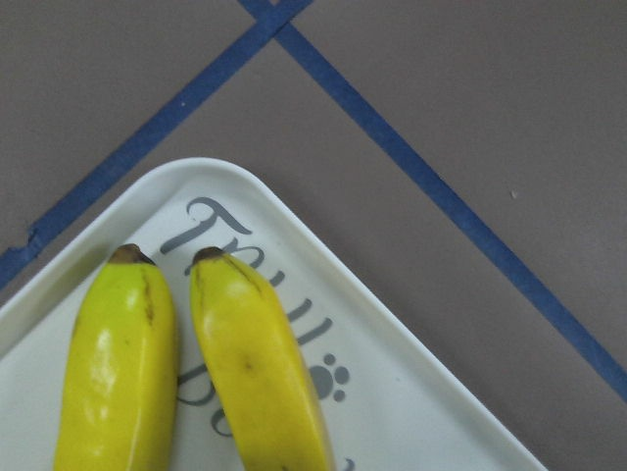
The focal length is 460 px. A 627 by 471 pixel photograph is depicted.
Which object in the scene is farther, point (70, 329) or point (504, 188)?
point (504, 188)

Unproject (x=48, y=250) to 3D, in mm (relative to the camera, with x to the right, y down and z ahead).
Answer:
(-106, 5, 182)

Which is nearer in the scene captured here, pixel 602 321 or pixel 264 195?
pixel 264 195

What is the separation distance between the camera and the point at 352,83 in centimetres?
19.6

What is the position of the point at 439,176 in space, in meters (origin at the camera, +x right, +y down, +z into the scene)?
(0.054, -0.027, 0.198)

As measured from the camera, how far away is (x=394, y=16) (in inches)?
7.80

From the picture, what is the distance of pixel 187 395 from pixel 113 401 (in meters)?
0.04

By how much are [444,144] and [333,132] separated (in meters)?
0.05

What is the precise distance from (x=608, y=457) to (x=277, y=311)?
167 millimetres

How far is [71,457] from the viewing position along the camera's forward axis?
0.482 ft

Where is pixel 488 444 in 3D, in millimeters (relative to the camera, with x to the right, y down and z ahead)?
(74, 87, 193)

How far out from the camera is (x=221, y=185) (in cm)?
18.3

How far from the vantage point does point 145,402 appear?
15.1 cm

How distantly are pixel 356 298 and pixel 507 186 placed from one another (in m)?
0.08

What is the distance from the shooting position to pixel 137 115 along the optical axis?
0.19m

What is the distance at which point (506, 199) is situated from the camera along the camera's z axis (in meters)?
0.20

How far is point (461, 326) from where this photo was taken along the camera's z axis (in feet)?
0.65

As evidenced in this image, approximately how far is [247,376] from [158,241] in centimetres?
6.8

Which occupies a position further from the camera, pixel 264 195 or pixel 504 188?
pixel 504 188

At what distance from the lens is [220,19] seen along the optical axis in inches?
7.52

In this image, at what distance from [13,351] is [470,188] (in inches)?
7.81
